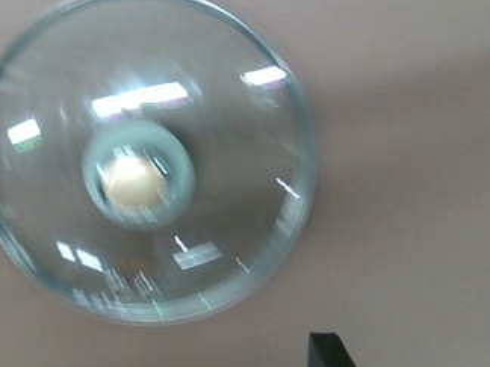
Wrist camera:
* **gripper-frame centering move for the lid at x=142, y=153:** 1.1 centimeters to the left / 2.4 centimeters up
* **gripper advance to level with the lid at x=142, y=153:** 22.7 centimeters
